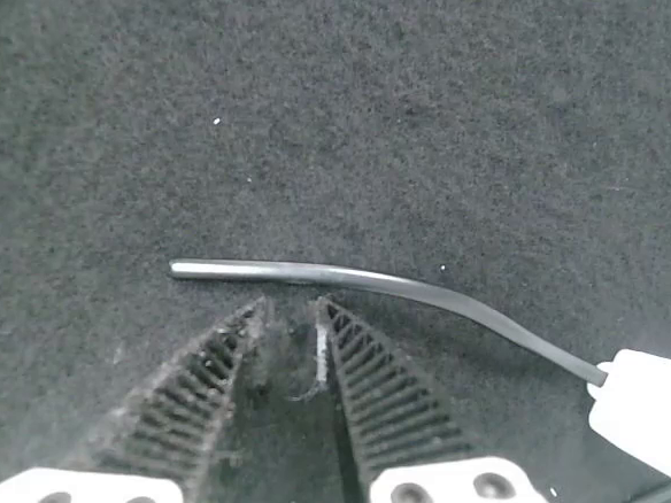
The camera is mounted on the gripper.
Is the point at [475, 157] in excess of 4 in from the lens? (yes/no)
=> Yes
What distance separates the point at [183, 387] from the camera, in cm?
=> Roughly 9.6 cm
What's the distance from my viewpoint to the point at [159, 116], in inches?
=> Roughly 5.2 in
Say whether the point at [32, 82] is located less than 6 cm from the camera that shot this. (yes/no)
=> No
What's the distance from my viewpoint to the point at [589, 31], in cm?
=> Roughly 17.1 cm
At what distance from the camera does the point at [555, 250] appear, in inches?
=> Roughly 6.6 in
